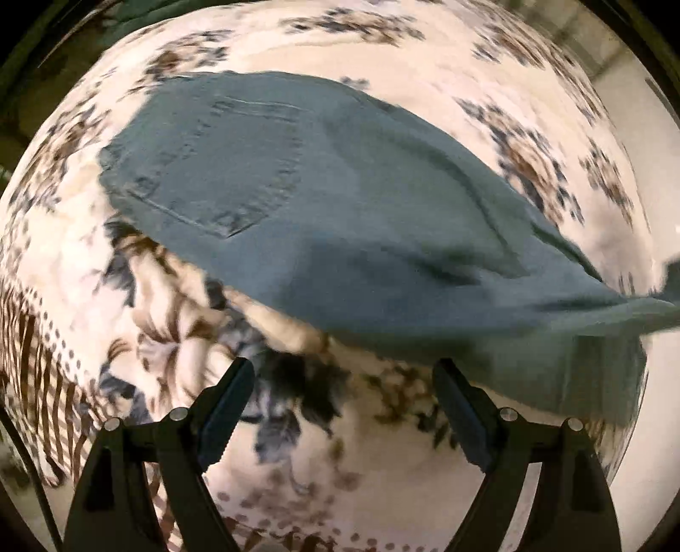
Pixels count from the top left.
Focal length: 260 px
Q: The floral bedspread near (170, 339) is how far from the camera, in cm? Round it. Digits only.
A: 17
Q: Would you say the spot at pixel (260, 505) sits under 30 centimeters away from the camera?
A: Yes.
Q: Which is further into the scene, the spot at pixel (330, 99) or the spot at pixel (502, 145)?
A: spot at pixel (502, 145)
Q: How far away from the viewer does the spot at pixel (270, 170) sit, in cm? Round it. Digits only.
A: 19
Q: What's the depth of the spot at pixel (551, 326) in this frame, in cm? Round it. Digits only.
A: 20
